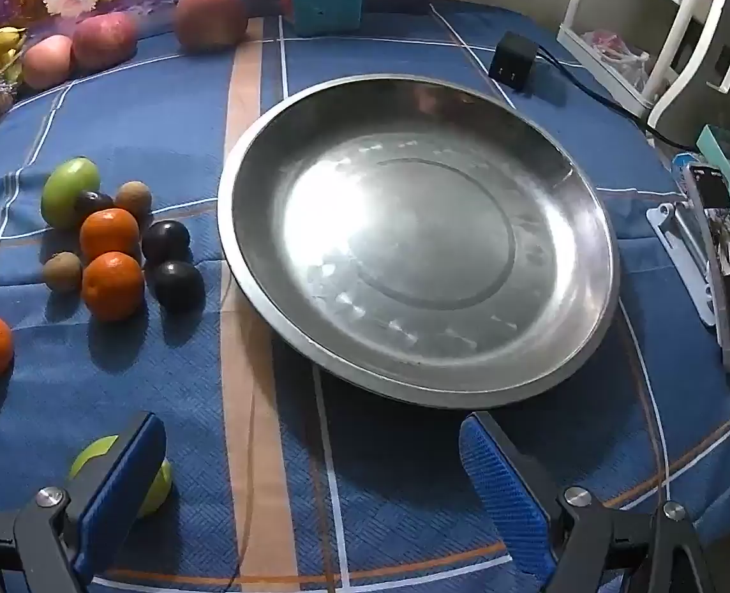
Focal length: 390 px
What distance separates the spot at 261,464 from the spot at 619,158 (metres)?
About 0.392 metres, straight-line.

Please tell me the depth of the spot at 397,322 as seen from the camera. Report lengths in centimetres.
I'd say 20.4 centimetres.

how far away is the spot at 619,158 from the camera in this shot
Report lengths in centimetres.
Roughly 30.6 centimetres.

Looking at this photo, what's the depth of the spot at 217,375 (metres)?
Roughly 0.180 metres.

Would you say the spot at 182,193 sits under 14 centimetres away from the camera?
Nope

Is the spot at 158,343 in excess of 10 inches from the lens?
Nope

